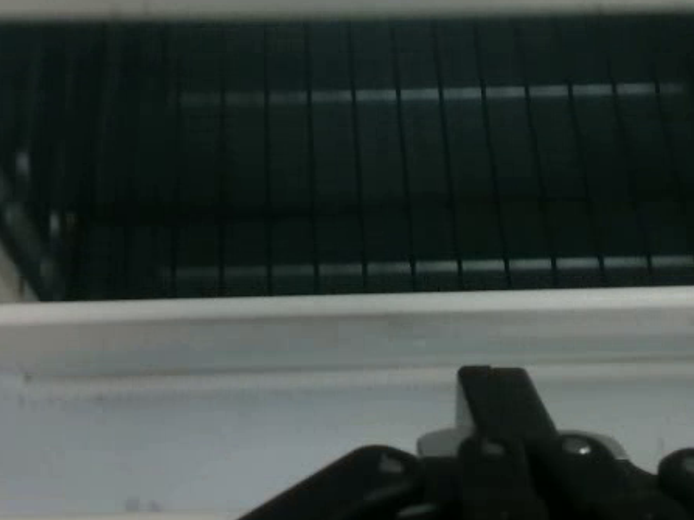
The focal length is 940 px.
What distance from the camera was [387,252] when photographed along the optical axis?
467mm

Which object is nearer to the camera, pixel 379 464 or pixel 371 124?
pixel 379 464

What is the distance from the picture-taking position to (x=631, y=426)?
43.7 centimetres

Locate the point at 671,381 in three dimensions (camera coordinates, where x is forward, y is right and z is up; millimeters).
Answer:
(444, 152, -57)

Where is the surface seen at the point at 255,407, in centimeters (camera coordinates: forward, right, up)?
(45.7, -4.5, -7.2)

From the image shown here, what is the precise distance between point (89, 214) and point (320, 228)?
4.52 inches

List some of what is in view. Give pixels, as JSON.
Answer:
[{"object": "wire rack", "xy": [353, 159]}]

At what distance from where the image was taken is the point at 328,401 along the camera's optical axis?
1.503 ft

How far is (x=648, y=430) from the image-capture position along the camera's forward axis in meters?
0.436

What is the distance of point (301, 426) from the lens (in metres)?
0.453

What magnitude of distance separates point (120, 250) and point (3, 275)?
0.134 m

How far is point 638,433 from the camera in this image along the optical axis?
0.435 metres

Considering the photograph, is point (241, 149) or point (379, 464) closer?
point (379, 464)

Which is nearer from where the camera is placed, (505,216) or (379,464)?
(379,464)

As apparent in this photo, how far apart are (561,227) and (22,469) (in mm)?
286

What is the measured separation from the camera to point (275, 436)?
0.451 metres

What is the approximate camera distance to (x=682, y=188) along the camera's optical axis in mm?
483

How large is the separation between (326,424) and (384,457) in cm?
32.2
